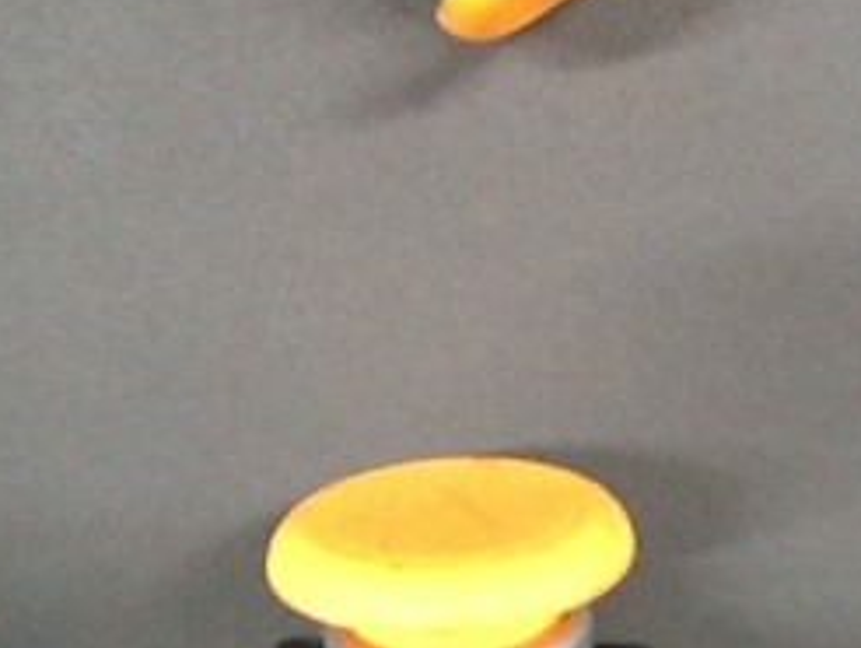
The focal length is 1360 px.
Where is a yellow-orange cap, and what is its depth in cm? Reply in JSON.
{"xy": [439, 558], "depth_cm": 13.5}
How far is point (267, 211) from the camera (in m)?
0.170
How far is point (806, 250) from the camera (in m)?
0.171
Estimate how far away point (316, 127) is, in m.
0.169
